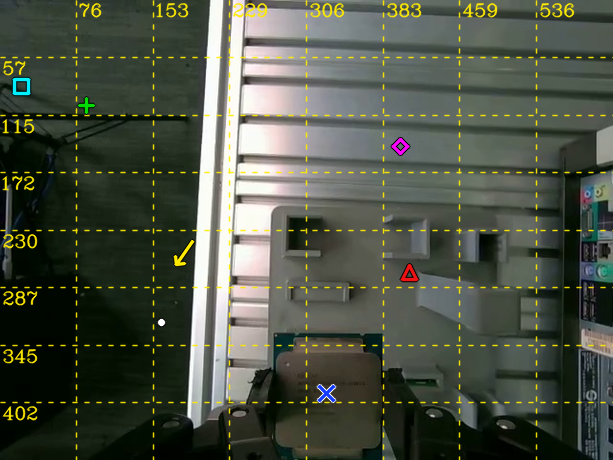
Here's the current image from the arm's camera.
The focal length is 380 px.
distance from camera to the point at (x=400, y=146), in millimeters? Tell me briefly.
Approximately 375 millimeters.

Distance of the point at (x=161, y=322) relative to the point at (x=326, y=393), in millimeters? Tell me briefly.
Roughly 1175 millimeters in a straight line.

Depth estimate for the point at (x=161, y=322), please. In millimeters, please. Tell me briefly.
The depth is 1208 millimeters.

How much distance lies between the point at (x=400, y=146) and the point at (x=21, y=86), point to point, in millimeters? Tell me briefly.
~1434 millimeters

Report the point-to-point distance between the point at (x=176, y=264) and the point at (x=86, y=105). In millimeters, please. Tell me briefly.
Estimated: 616 millimeters.

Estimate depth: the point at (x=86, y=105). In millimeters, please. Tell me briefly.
I'd say 1257 millimeters.

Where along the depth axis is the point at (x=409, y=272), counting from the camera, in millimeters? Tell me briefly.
Estimated at 363 millimeters.

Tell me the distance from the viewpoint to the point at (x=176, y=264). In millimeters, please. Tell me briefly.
1222 millimeters from the camera.

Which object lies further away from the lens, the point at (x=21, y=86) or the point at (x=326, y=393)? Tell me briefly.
The point at (x=21, y=86) is more distant.

